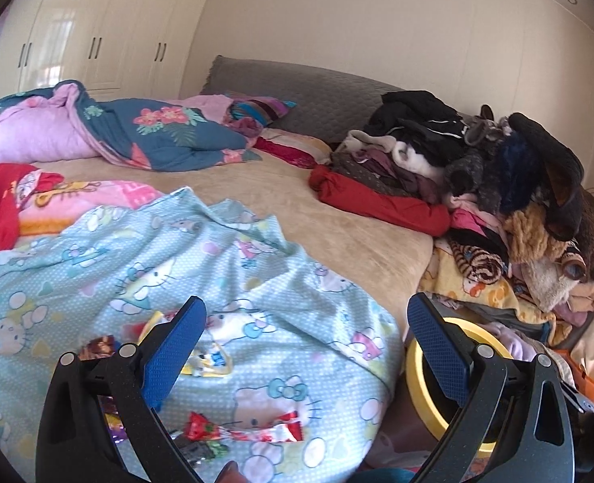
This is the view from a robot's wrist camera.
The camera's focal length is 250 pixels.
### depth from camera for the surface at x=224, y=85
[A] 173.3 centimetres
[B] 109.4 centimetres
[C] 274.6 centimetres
[A] 173.3 centimetres

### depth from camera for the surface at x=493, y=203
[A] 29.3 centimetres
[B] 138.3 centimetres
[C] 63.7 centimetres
[C] 63.7 centimetres

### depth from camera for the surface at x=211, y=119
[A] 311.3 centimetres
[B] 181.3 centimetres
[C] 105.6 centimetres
[C] 105.6 centimetres

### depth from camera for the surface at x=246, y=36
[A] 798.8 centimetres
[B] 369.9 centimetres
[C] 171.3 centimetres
[C] 171.3 centimetres

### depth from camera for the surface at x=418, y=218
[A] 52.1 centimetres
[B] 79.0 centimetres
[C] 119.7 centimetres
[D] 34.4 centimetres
[B] 79.0 centimetres

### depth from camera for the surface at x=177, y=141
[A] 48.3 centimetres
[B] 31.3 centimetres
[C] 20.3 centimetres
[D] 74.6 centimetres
[D] 74.6 centimetres

